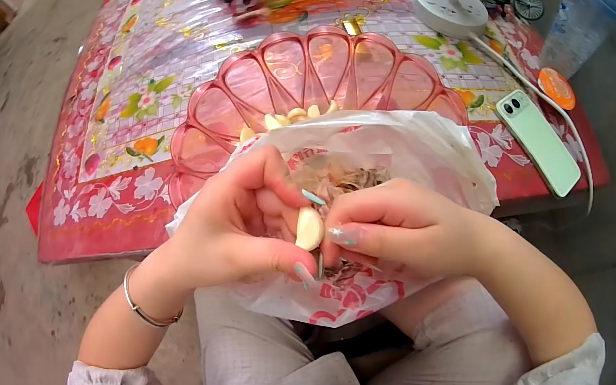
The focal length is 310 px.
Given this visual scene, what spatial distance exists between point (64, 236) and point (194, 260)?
369 mm

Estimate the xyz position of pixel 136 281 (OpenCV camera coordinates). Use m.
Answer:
(-0.128, 0.066, 0.198)

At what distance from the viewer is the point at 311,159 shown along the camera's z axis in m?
0.296

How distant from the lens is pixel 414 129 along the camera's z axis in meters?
0.188

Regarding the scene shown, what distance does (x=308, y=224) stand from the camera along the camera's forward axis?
0.553ft

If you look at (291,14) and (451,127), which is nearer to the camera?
(451,127)

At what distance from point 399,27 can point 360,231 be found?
39.7 centimetres

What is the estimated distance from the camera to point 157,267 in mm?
184

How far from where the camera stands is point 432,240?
15.5 centimetres

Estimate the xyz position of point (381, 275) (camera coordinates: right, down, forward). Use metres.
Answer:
(0.055, 0.060, 0.216)

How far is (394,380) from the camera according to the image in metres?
0.377

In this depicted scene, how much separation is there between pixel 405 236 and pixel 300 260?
0.189ft

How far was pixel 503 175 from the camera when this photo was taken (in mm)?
323

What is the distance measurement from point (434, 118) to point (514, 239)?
4.06 inches

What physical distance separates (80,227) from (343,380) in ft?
1.503

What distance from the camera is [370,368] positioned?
0.483m

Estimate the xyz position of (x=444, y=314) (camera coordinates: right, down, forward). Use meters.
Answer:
(0.175, 0.145, 0.333)

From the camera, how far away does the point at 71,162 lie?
0.408 meters

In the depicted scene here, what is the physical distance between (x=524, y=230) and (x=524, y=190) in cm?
42.3
